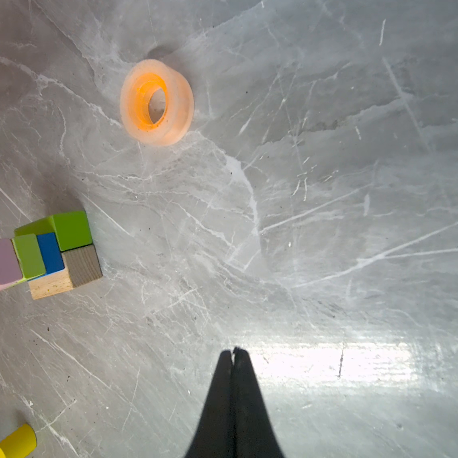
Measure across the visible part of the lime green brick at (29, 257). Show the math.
Real size ≈ 3.0 cm
Endpoints: (25, 235), (33, 278)
Apparent size = √((33 - 25)² + (278 - 235)²) = 44 px
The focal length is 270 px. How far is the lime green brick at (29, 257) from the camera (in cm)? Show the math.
Distance from the camera = focal length · real size / apparent size = 270 · 3.0 / 44 = 18.4 cm
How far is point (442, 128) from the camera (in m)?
0.133
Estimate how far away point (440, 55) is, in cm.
13.1
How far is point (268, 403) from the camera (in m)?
0.189
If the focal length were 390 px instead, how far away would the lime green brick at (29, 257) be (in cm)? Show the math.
Distance from the camera = focal length · real size / apparent size = 390 · 3.0 / 44 = 26.6 cm
